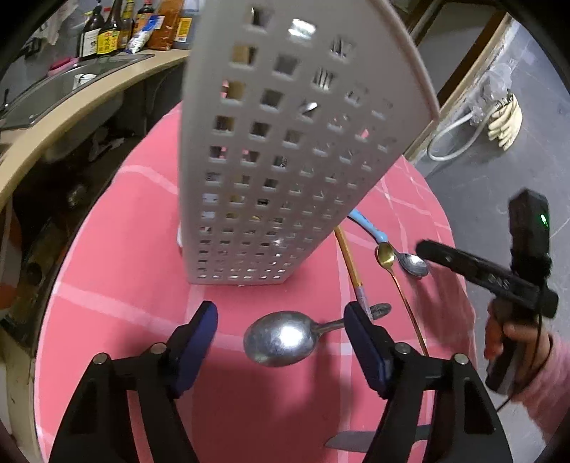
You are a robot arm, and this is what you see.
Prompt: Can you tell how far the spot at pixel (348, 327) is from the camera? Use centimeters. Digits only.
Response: 10.6

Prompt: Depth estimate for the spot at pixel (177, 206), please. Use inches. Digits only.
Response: 5.6

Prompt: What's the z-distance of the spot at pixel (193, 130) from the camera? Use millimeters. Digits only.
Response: 46

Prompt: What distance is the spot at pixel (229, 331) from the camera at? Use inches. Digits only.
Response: 4.7

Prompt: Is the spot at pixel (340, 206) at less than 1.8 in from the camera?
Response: No.

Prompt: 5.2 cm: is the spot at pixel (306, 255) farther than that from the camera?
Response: Yes.

